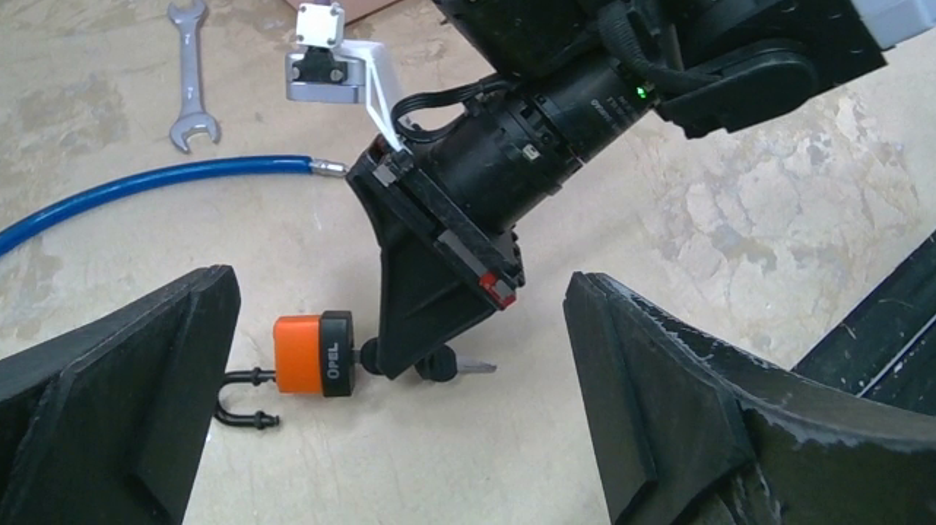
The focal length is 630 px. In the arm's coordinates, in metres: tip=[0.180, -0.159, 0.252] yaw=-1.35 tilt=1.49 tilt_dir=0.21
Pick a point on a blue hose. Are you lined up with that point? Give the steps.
Blue hose: at (263, 164)
Going straight down, the gripper lands at: (397, 491)
Gap right in the image ≈ -0.103 m
Gap up in the image ≈ 0.213 m
Image right, in the arm's axes = (cos(yaw), sin(yaw)) = (cos(-1.35), sin(-1.35)) = (0.219, -0.976)
Image up, in the arm's axes = (-sin(yaw), cos(yaw)) = (0.976, 0.219)
Move = gap right · image right + gap up · image up = -0.103 · (0.219, -0.976) + 0.213 · (0.976, 0.219) = (0.185, 0.147) m
Goal = tip + move = (0.180, -0.159) + (0.185, 0.147) = (0.365, -0.012) m
Distance to move = √(0.185² + 0.147²) = 0.236 m
Lined up (within 0.02 m)? 0.236 ≥ 0.02, so no
